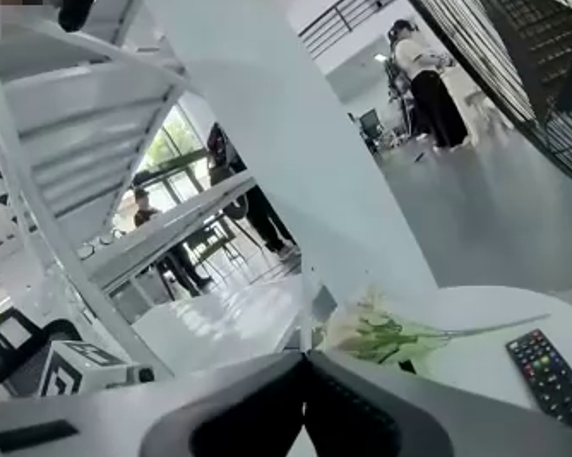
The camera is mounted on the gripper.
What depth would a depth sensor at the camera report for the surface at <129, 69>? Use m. 0.586 metres
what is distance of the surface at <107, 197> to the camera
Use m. 1.355 metres
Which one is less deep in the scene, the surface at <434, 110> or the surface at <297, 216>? the surface at <297, 216>
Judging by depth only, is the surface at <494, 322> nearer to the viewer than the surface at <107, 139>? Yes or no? yes
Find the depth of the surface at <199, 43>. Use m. 0.542 metres
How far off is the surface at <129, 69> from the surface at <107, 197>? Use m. 1.012 metres
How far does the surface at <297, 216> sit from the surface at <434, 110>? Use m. 2.639 metres
